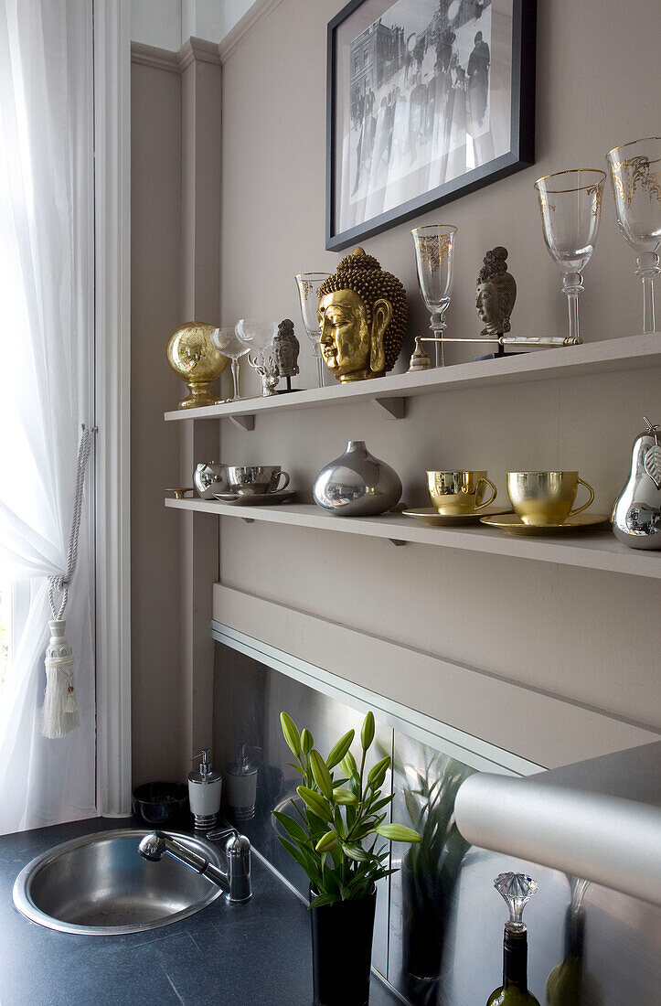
Distance of the rope cord tie seen at (59, 647) relative to the silver bulbous vase seen at (357, 484)?
(A) 3.1 ft
(B) 2.1 ft
(C) 1.5 ft
(D) 4.4 ft

A

Does the camera see the rope cord tie seen at (59, 647) from a shorter distance than the stemmed wine glass seen at (640, 208)?
(A) No
(B) Yes

A

What's the length of the vector from the white tassel seen at (58, 685) to the gold saucer seen at (545, 529)?
(A) 6.7 ft
(B) 4.2 ft

B

Which one is more in the foreground, the gold saucer seen at (545, 529) or the silver bulbous vase seen at (357, 484)?
(A) the gold saucer
(B) the silver bulbous vase

A

Distance from camera to the gold buddha head statue seen at (361, 319): does it exceed 8 ft?
(A) No
(B) Yes

A

Estimate the distance from the camera to the white tassel seen at (58, 685).
(A) 4.9 ft
(B) 7.6 ft

B

